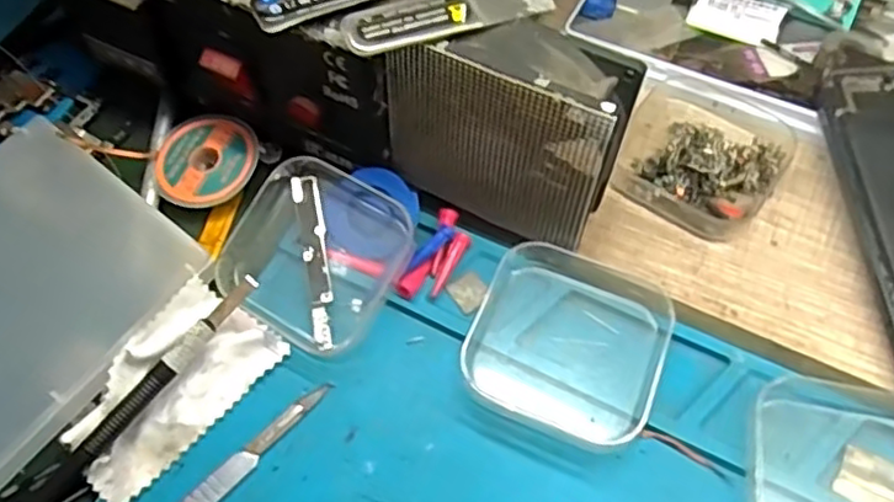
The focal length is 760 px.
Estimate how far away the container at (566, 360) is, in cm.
26.5
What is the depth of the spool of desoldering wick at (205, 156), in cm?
31.8
